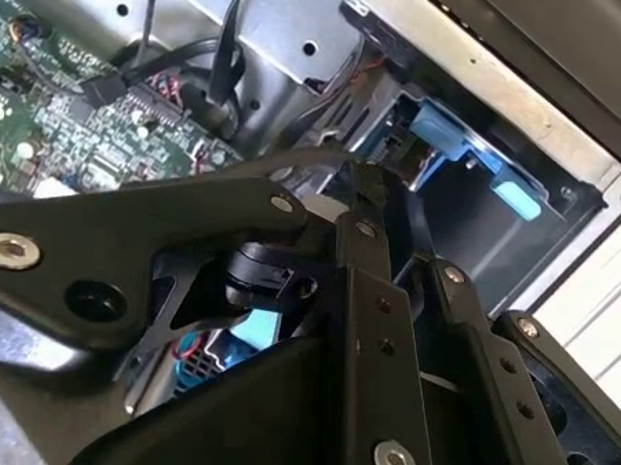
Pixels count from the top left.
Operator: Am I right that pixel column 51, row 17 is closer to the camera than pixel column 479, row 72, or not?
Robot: No.
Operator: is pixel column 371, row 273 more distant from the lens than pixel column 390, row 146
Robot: No.
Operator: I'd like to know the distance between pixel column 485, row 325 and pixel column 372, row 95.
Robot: 11.4cm.
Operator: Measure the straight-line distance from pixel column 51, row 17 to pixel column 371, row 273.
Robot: 26.9cm.
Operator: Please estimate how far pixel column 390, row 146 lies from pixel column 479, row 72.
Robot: 3.7cm.
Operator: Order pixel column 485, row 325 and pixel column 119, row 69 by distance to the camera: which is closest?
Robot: Pixel column 485, row 325.
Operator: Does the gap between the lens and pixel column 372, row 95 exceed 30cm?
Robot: No.
